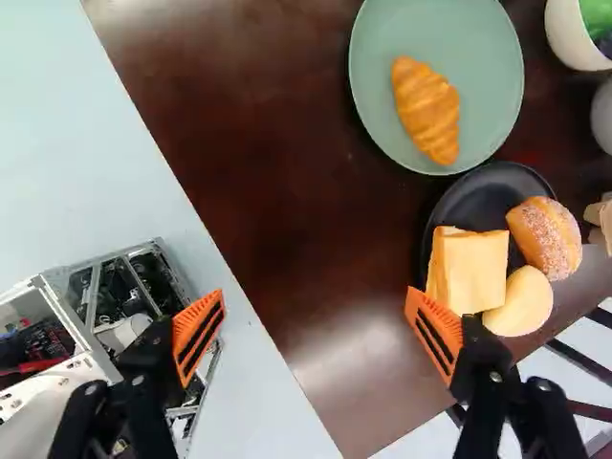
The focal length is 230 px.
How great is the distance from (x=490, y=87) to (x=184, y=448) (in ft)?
3.201

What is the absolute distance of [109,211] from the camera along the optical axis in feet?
2.892

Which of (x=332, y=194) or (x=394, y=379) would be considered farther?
(x=394, y=379)

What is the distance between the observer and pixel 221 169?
0.904ft

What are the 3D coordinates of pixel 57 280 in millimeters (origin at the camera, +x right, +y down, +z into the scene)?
(-536, 84, 460)

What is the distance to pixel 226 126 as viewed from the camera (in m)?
0.270

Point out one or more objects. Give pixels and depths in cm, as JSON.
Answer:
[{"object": "black plate", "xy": [457, 203], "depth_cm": 32.9}, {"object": "dark tabletop", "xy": [239, 144], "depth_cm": 27.5}, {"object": "pale bun", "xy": [521, 302], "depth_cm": 32.3}, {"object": "sugared roll", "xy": [547, 236], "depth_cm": 31.0}, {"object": "green plate", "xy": [497, 66], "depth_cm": 30.2}]

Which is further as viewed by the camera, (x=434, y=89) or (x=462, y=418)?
(x=462, y=418)

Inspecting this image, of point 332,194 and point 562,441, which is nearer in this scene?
point 562,441

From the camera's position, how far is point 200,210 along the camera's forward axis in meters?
0.278

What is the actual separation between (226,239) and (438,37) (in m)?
0.374

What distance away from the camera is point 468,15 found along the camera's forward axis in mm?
286

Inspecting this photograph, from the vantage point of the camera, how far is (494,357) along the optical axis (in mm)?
106

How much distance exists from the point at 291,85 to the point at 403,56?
0.138 meters

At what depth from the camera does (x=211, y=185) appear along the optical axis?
276 millimetres

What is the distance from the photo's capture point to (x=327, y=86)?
0.283m

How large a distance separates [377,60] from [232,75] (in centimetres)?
17.5

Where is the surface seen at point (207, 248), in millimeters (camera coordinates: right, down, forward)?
(-460, 34, 965)
